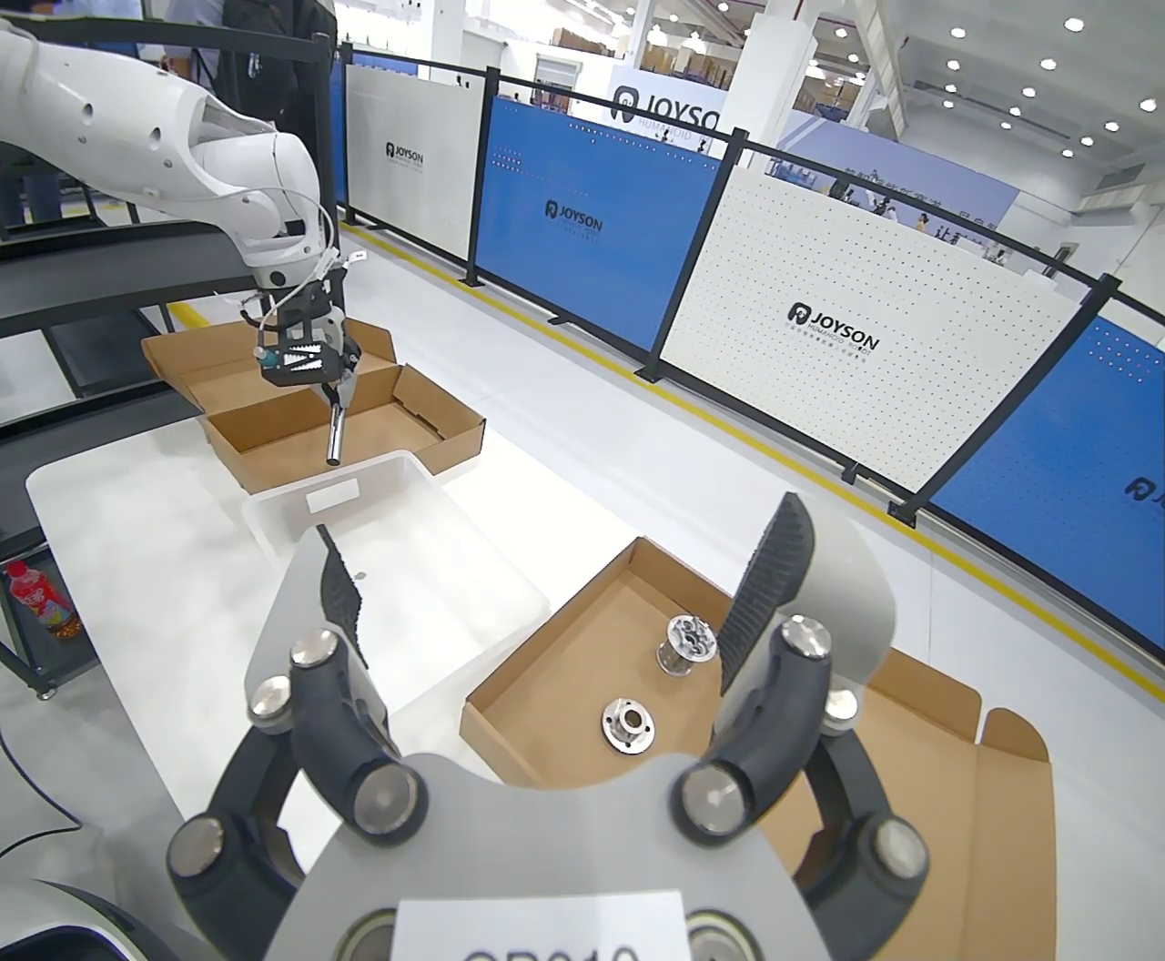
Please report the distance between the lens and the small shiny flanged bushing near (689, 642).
Close to 495 mm.
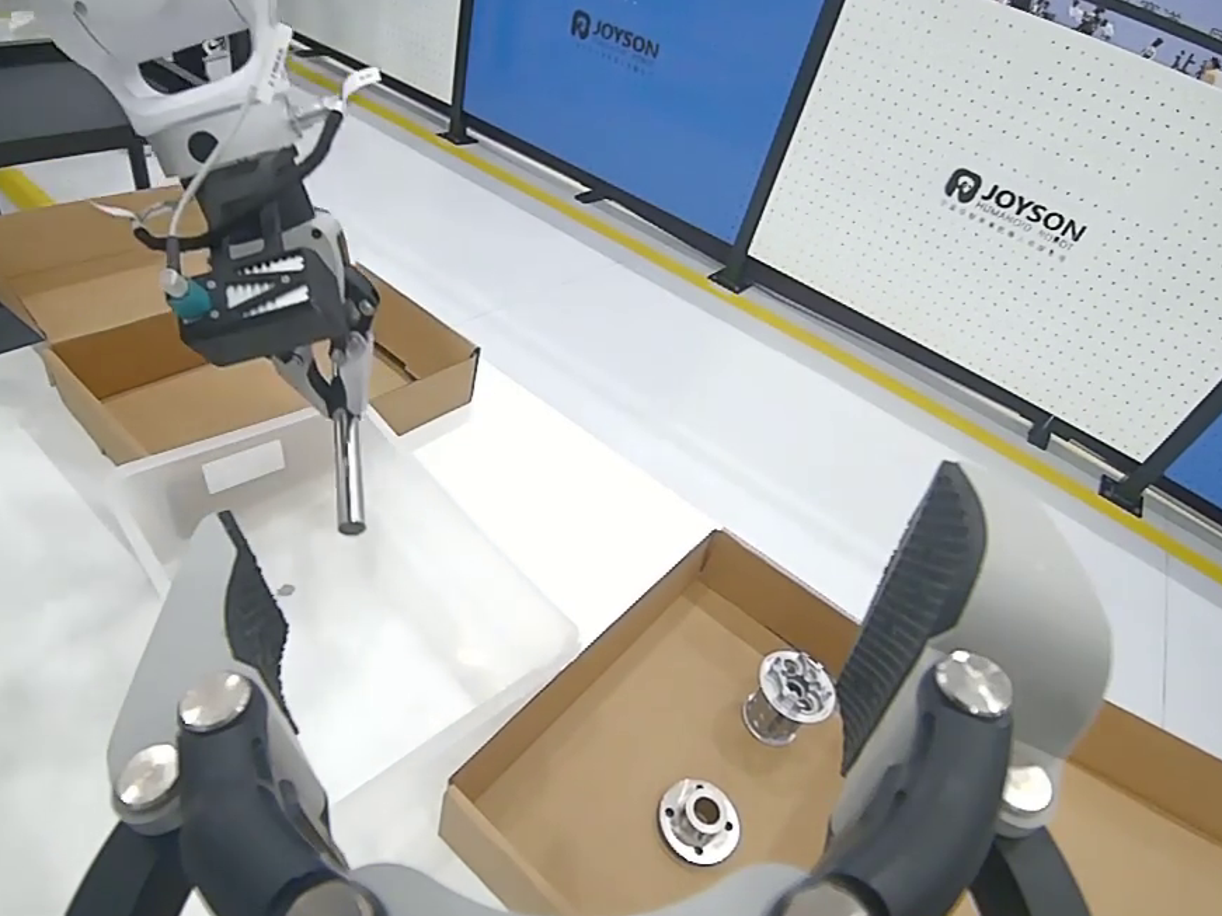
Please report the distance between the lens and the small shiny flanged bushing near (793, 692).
Close to 496 mm.
